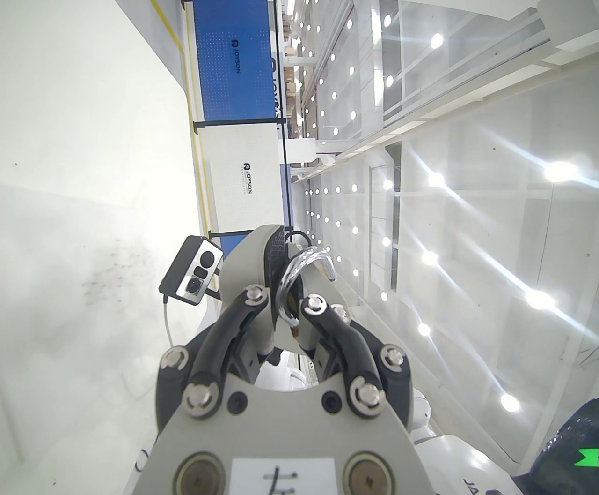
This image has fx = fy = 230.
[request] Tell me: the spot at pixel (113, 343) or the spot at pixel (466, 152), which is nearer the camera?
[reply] the spot at pixel (113, 343)
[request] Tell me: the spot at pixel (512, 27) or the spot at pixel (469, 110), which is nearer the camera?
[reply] the spot at pixel (512, 27)
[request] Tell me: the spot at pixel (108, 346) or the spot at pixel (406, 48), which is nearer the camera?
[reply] the spot at pixel (108, 346)
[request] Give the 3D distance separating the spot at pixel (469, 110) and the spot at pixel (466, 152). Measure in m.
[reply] 0.61 m
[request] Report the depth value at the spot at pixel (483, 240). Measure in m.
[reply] 3.25 m
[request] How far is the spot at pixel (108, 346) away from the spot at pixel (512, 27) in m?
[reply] 4.50 m
